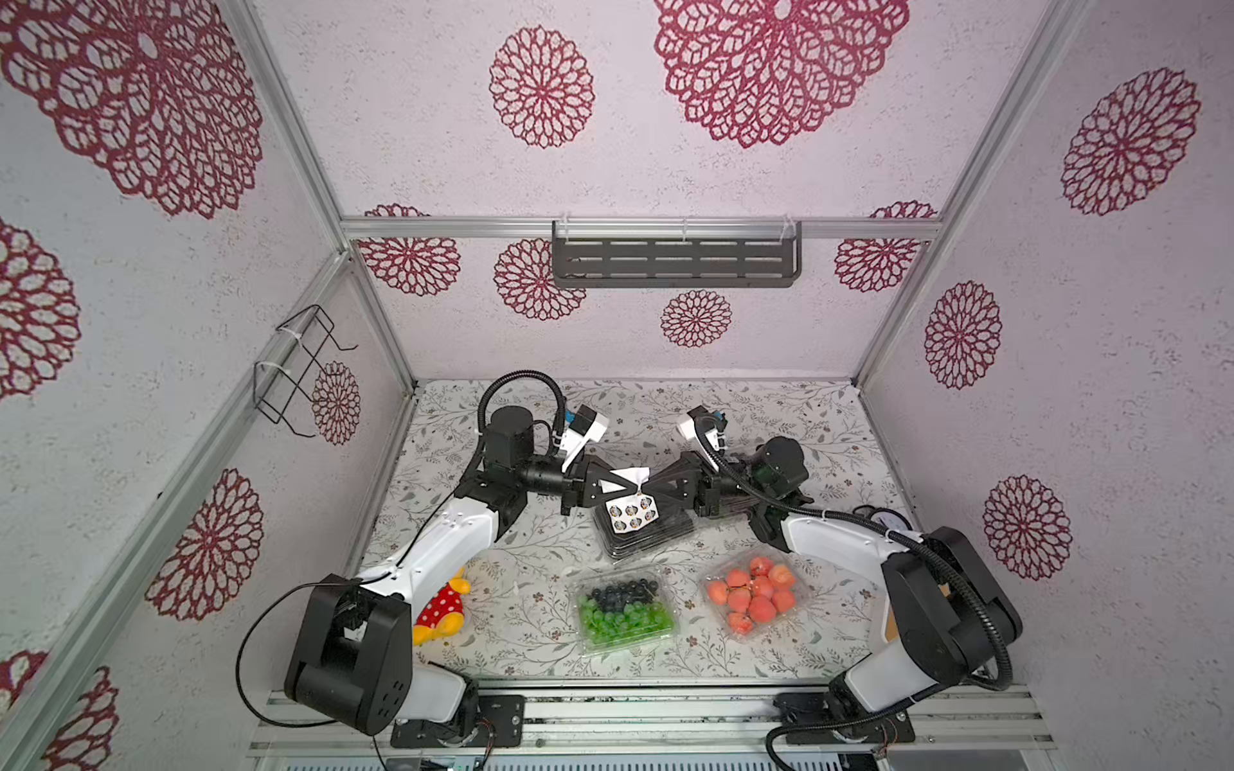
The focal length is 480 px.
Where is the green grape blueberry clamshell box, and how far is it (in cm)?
(620, 611), 82.4 cm
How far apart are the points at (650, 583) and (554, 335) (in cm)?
62.7
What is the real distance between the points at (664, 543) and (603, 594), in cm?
14.4
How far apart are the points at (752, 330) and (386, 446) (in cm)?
94.0
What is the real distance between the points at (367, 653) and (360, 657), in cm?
0.8
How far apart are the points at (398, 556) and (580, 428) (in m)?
0.267
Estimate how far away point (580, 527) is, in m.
0.980
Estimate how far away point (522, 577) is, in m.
0.912
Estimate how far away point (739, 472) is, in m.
0.692
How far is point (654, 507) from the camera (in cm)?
73.0
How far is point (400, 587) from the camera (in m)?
0.461
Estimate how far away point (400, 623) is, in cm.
42.8
